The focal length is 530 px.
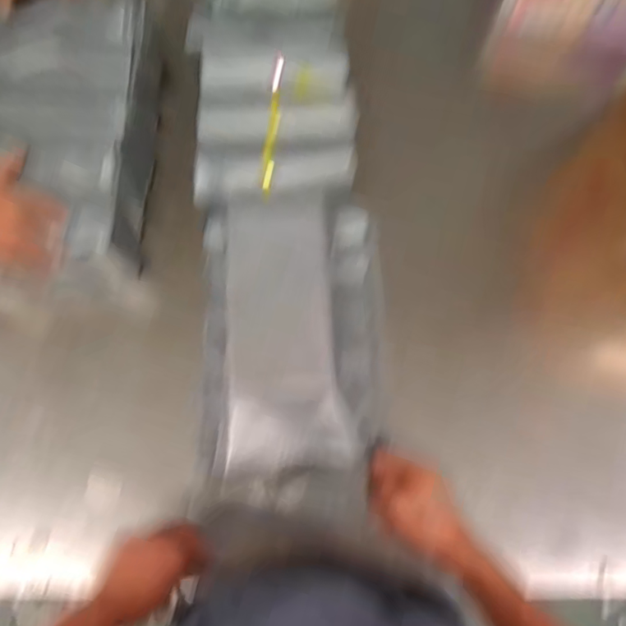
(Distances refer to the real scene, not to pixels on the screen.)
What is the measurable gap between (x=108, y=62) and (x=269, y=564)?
0.689 meters

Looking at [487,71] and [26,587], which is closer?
[26,587]

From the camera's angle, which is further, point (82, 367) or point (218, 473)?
point (82, 367)

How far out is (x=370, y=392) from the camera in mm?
729

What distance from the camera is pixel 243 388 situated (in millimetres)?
639

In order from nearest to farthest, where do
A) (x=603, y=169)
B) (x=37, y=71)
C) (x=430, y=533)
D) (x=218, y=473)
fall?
(x=430, y=533) → (x=218, y=473) → (x=37, y=71) → (x=603, y=169)

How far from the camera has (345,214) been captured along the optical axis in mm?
775

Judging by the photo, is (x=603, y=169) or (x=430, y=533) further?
(x=603, y=169)

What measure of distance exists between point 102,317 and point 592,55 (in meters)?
0.961

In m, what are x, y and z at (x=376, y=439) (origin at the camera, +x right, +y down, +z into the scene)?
(0.084, 0.167, 0.705)

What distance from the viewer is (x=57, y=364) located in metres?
0.763

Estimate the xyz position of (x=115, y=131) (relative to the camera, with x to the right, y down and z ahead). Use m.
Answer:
(-0.263, -0.241, 0.711)

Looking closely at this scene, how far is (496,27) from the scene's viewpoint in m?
0.980

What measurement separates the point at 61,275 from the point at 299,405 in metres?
0.354

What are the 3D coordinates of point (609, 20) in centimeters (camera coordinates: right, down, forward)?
(50.7, -50.0, 91.2)

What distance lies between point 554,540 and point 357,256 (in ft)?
1.532

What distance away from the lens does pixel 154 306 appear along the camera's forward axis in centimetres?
87.9

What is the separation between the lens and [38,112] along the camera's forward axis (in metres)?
0.714

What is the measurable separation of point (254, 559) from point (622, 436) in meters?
0.541

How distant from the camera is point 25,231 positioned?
665mm

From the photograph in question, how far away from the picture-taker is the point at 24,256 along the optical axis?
682mm

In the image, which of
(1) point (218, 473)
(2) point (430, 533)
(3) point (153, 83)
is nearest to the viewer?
(2) point (430, 533)

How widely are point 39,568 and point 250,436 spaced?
1.068 ft
